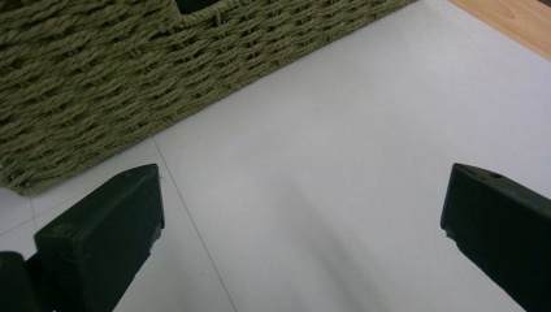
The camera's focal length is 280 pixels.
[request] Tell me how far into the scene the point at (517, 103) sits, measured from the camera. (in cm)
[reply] 21
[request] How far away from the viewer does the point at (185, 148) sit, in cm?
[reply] 21
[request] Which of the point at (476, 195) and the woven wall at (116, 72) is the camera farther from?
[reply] woven wall at (116, 72)
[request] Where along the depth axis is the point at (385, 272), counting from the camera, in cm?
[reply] 16
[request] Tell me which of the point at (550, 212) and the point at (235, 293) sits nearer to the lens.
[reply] point at (550, 212)
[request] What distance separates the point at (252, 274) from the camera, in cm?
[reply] 16
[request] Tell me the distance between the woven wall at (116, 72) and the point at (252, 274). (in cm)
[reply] 14
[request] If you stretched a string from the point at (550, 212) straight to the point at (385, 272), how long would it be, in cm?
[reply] 11
